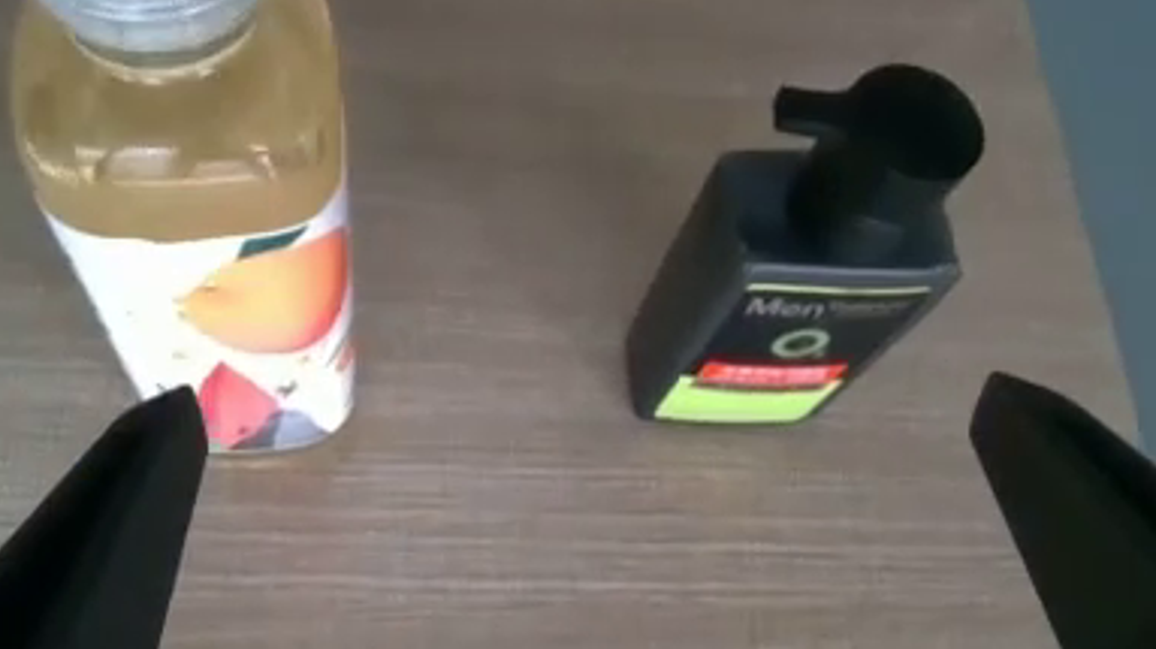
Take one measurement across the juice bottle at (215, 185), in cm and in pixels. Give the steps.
True span ~ 5.7 cm
Opposite edges: (34, 192), (345, 181)
Span in pixels = sqrt((345 - 34)**2 + (192 - 181)**2) = 311 px
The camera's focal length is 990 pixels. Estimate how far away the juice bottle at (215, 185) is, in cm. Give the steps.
Depth = focal length * true span / span in pixels = 990 * 5.7 / 311 = 18.1 cm
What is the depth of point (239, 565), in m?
0.28
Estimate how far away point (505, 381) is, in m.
0.31
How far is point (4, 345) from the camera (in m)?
0.30
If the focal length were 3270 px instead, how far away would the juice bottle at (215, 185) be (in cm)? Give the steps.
Depth = focal length * true span / span in pixels = 3270 * 5.7 / 311 = 59.9 cm
